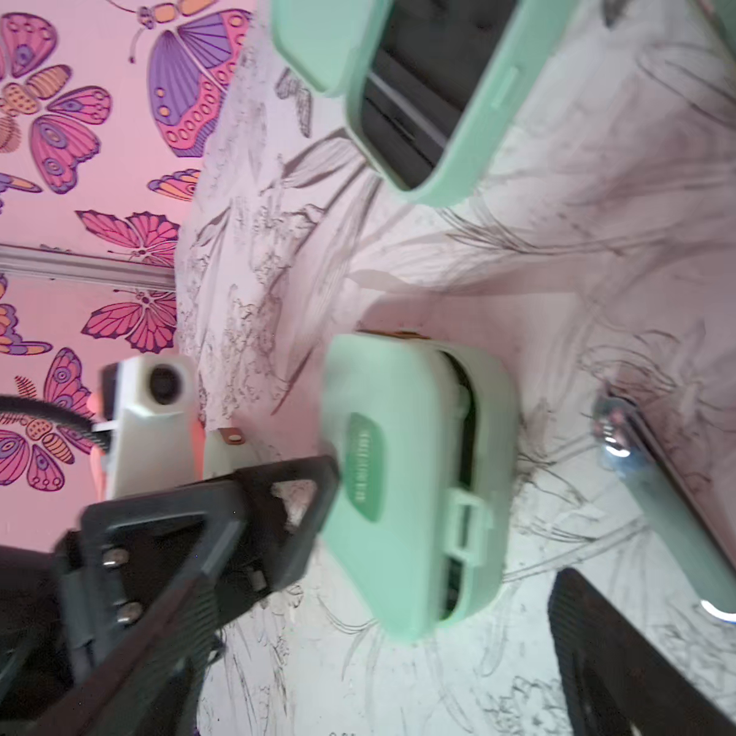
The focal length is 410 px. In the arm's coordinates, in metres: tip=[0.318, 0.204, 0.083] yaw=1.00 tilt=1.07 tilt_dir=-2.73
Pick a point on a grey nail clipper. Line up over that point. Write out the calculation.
Grey nail clipper: pixel (637, 458)
Going straight down, the gripper lands at: (576, 531)
Error right in the image ≈ 0.024 m
Error up in the image ≈ 0.027 m
Image right, in the arm's axes = (cos(yaw), sin(yaw)) = (cos(1.00), sin(1.00)) = (0.540, 0.841)
Image up, in the arm's axes = (-sin(yaw), cos(yaw)) = (-0.841, 0.540)
Move = error right × image right + error up × image up = 0.024 × (0.540, 0.841) + 0.027 × (-0.841, 0.540) = (-0.010, 0.035) m
New position = tip + move = (0.318, 0.204) + (-0.010, 0.035) = (0.308, 0.239) m
Length of the move = √((-0.010)² + 0.035²) = 0.036 m
Already lined up (within 0.02 m)? 0.036 ≥ 0.02, so no
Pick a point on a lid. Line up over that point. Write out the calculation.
Lid: pixel (318, 29)
Going straight down, the gripper lands at: (576, 531)
Error right in the image ≈ -0.141 m
Error up in the image ≈ 0.243 m
Image right, in the arm's axes = (cos(yaw), sin(yaw)) = (cos(1.00), sin(1.00)) = (0.540, 0.841)
Image up, in the arm's axes = (-sin(yaw), cos(yaw)) = (-0.841, 0.540)
Move = error right × image right + error up × image up = -0.141 × (0.540, 0.841) + 0.243 × (-0.841, 0.540) = (-0.281, 0.013) m
New position = tip + move = (0.318, 0.204) + (-0.281, 0.013) = (0.037, 0.217) m
Length of the move = √((-0.281)² + 0.013²) = 0.281 m
Already lined up (within 0.02 m)? 0.281 ≥ 0.02, so no
